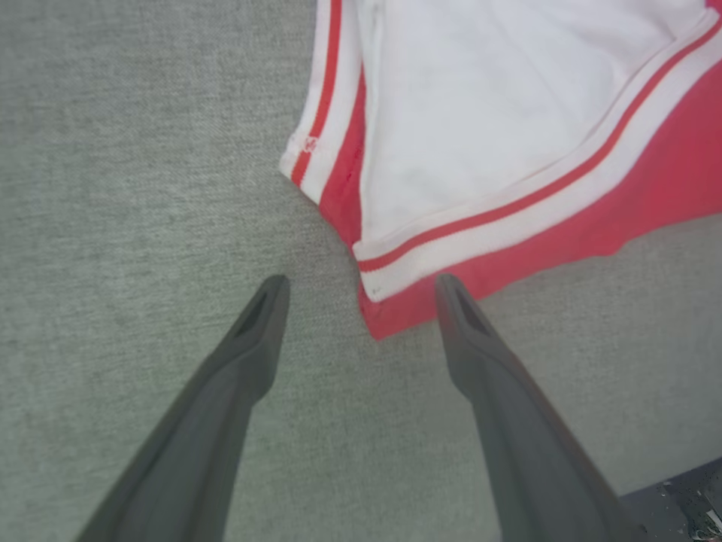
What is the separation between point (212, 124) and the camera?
11.6 cm

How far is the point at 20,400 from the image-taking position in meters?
0.111

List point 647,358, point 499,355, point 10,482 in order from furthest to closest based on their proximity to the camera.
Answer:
point 647,358 → point 10,482 → point 499,355

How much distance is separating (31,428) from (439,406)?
0.419 ft

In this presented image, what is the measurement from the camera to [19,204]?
0.110 metres

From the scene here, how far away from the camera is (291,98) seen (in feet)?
0.389

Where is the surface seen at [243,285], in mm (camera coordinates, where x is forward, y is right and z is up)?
(117, -36, -4)

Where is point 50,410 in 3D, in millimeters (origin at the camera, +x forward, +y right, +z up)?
(112, -93, -42)

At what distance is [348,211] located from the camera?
0.116 meters

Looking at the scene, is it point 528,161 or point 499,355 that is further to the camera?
point 528,161

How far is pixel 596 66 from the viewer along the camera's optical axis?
0.405 ft

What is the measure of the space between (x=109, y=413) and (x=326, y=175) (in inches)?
3.88

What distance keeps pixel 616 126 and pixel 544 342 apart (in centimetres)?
8.2

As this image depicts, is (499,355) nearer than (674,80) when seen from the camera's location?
Yes

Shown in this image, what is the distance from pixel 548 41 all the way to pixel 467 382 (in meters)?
0.118

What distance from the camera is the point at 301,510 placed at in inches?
5.06

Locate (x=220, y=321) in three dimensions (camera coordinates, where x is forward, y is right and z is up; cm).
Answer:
(11.6, -4.3, -1.5)

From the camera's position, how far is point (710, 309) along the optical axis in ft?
0.465

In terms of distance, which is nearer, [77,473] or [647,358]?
[77,473]

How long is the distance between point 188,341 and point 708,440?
0.716 feet

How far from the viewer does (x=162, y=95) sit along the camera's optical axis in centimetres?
11.5

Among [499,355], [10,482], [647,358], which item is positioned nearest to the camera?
[499,355]

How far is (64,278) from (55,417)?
0.042m
